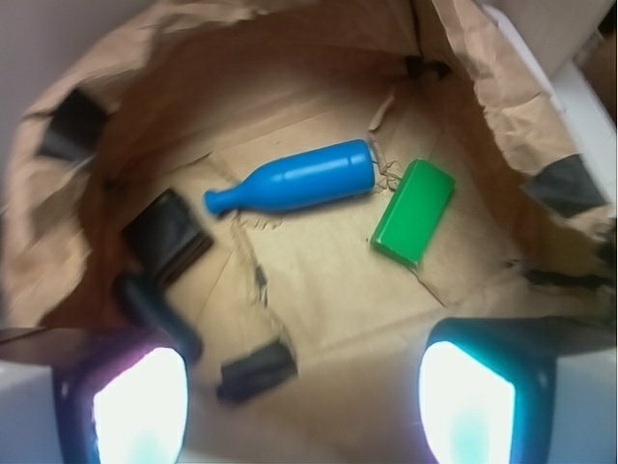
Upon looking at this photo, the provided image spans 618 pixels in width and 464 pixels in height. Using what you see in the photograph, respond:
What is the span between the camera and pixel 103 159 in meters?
0.20

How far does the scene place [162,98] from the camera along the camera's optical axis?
8.06 inches

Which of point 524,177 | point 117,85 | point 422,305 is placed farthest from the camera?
point 422,305

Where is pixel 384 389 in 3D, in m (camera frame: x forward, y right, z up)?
(0.191, 0.056, -0.093)

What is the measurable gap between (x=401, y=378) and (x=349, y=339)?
39mm

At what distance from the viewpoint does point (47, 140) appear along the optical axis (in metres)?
0.14

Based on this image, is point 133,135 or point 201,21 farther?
point 133,135

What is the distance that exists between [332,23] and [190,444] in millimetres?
271

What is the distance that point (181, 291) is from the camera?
21.7cm

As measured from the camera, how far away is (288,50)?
8.10 inches

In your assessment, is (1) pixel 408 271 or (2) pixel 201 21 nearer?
(2) pixel 201 21

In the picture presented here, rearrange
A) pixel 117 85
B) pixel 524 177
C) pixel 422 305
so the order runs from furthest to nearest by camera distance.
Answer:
1. pixel 422 305
2. pixel 117 85
3. pixel 524 177

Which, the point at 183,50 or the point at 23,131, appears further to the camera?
the point at 183,50

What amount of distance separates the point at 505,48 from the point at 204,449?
0.870ft

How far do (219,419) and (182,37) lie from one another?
22.8 centimetres

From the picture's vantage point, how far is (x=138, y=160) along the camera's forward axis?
231mm

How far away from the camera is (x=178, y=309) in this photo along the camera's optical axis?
0.21 meters

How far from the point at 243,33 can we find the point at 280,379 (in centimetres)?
21.2

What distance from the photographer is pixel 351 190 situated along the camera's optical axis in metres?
0.20

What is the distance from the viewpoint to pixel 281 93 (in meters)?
0.23

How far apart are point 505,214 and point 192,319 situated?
8.46 inches

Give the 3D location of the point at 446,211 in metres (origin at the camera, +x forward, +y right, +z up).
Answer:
(0.208, 0.101, 0.017)

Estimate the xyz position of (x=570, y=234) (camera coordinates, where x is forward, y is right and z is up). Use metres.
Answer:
(0.108, 0.101, 0.001)
